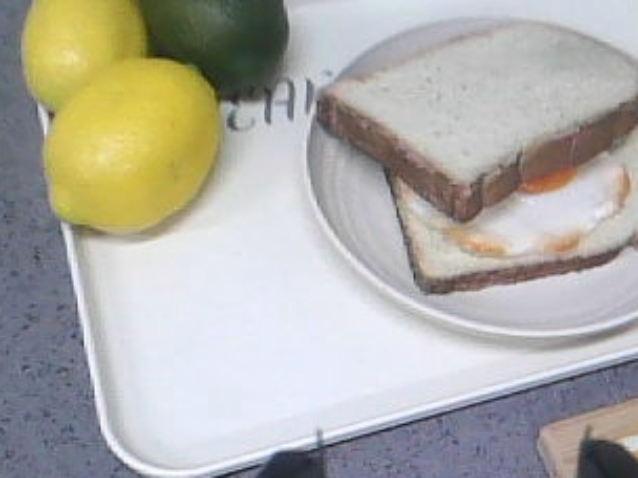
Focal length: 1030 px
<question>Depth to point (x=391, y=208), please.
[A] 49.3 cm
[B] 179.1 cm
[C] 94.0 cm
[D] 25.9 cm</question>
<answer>[A] 49.3 cm</answer>
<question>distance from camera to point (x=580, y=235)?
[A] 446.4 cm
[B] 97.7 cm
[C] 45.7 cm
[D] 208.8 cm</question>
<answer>[C] 45.7 cm</answer>
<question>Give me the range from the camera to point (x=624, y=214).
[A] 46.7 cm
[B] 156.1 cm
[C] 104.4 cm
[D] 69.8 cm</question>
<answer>[A] 46.7 cm</answer>
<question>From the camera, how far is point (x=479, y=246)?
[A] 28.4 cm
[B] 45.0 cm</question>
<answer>[B] 45.0 cm</answer>
